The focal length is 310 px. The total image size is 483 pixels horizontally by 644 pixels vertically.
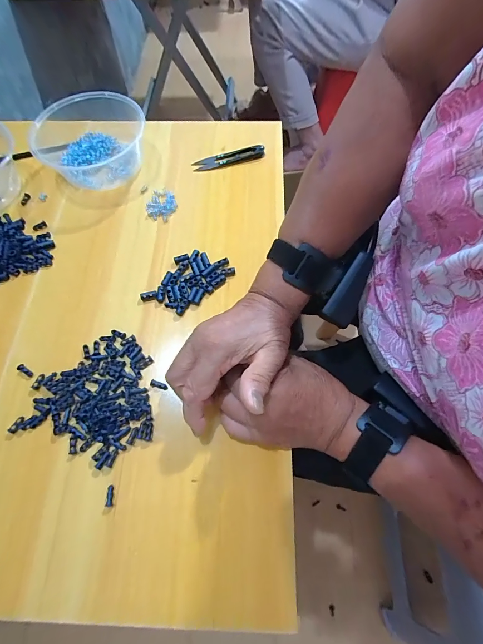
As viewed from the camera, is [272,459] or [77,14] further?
[77,14]

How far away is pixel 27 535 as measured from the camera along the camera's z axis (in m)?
0.264

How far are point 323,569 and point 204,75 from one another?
1578 mm

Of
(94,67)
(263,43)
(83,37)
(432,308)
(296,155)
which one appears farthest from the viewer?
(94,67)

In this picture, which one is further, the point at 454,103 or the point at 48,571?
the point at 48,571

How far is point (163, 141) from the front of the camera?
464mm

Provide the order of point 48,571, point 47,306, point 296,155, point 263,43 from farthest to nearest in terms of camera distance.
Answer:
1. point 296,155
2. point 263,43
3. point 47,306
4. point 48,571

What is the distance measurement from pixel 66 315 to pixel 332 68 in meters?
0.943

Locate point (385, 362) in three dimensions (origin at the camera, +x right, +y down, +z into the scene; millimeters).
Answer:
(136, 39, 295)

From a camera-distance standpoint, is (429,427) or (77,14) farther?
(77,14)

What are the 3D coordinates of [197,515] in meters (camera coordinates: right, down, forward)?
(-0.039, 0.172, 0.277)

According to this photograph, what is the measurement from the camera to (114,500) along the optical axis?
0.920 feet

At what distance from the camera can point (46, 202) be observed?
1.380ft

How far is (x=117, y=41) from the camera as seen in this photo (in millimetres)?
1288

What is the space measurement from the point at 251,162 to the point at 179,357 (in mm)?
313

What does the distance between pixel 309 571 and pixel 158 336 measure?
2.130ft

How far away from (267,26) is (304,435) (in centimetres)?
100.6

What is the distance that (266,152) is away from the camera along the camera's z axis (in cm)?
44.7

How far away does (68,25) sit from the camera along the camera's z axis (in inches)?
43.87

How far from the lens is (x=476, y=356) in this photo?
18.7cm

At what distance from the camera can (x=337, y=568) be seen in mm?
661

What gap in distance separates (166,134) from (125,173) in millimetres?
96

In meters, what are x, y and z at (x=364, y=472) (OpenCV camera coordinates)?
(0.101, 0.125, 0.258)
